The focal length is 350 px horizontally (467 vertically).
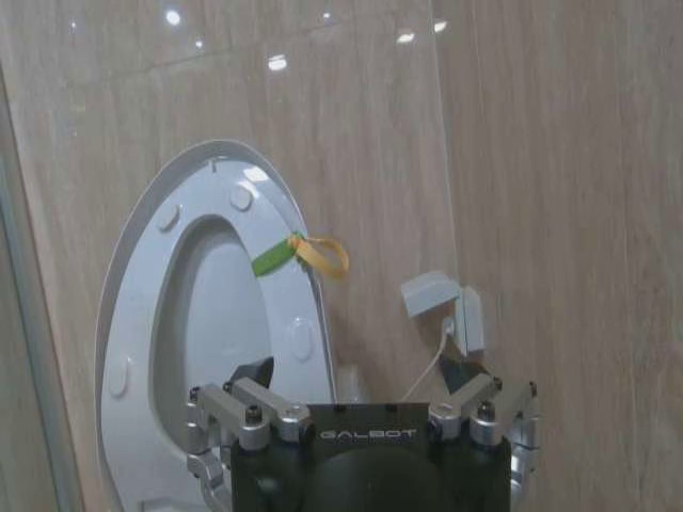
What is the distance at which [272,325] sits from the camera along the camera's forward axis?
52.5cm

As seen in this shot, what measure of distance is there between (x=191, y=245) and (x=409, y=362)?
517 millimetres

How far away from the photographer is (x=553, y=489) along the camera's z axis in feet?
1.536

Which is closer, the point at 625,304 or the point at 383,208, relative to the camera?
the point at 625,304

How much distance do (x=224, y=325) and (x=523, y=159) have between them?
0.505m

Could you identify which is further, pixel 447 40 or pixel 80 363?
pixel 80 363

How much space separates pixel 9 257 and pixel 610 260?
1.184 metres

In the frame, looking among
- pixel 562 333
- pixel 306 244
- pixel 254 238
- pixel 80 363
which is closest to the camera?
pixel 562 333

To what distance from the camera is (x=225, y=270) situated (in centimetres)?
60.3

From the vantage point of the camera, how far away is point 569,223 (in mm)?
382

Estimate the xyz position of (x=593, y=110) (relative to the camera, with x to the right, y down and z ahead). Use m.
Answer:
(0.237, -0.109, 0.327)

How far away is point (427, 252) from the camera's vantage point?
817 mm

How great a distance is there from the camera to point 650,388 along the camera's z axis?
29.3 centimetres

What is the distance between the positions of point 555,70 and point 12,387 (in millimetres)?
1192

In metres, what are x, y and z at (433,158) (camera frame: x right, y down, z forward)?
(0.208, -0.183, 0.811)

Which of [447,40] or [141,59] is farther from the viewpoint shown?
[141,59]

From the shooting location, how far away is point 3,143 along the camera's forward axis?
33.10 inches

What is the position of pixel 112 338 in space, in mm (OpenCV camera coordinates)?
(-372, 92, 550)

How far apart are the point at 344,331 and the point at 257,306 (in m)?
0.293

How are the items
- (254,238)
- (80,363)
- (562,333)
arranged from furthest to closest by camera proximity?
(80,363)
(254,238)
(562,333)

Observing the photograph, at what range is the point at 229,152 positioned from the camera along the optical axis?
612 mm

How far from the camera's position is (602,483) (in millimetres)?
367

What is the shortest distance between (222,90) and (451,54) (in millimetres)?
534
